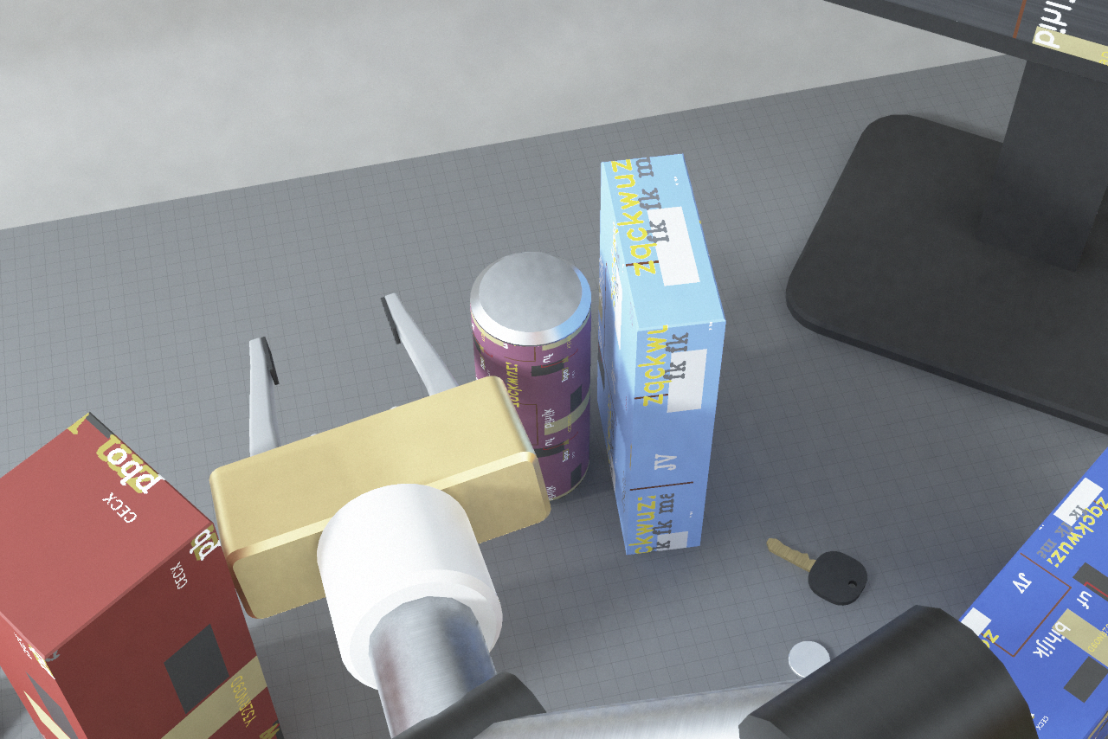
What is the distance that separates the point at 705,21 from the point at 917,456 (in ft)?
1.140

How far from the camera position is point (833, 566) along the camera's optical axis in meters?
0.793

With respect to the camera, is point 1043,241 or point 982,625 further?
point 1043,241

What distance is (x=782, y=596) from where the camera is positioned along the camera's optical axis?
30.96 inches

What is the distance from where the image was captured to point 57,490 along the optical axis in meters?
0.588

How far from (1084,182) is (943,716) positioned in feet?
1.612

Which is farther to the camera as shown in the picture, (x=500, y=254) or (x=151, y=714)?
(x=500, y=254)

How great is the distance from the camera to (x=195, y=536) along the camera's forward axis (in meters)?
0.576

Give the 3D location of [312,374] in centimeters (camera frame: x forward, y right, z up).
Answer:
(86.8, -12.5, -0.2)

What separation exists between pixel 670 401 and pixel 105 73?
44.8 centimetres

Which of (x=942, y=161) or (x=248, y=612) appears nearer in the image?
(x=248, y=612)

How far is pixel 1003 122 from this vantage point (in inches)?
38.32

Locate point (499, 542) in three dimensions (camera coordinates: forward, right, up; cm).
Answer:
(80.6, -2.6, -8.3)

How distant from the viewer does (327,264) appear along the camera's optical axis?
2.996 ft

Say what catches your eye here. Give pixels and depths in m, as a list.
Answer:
- can (539, 356): 0.720 m
- key (827, 573): 0.790 m

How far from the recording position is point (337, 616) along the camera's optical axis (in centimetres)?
59.5

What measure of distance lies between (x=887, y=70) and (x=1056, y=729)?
1.931 feet

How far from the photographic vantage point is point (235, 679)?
65.6 centimetres
